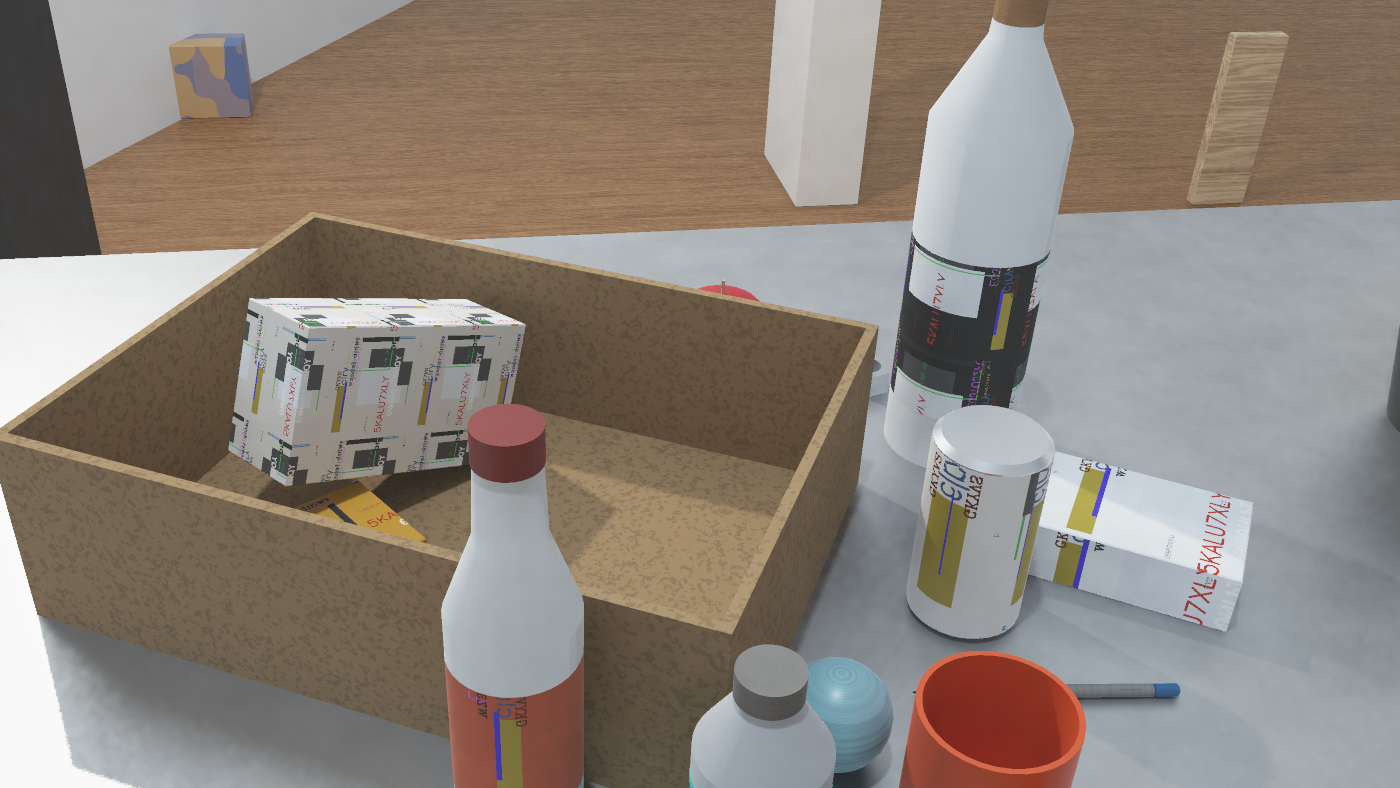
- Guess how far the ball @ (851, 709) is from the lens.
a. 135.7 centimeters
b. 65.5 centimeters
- b. 65.5 centimeters
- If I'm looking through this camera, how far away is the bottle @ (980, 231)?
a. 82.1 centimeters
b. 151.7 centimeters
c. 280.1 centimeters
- a. 82.1 centimeters
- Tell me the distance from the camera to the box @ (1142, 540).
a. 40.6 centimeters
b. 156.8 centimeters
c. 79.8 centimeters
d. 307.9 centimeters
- c. 79.8 centimeters
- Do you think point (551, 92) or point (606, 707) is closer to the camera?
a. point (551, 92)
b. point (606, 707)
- b. point (606, 707)
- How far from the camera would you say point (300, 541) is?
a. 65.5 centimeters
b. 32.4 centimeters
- a. 65.5 centimeters
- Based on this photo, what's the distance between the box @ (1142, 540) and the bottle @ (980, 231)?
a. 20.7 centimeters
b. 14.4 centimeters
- a. 20.7 centimeters
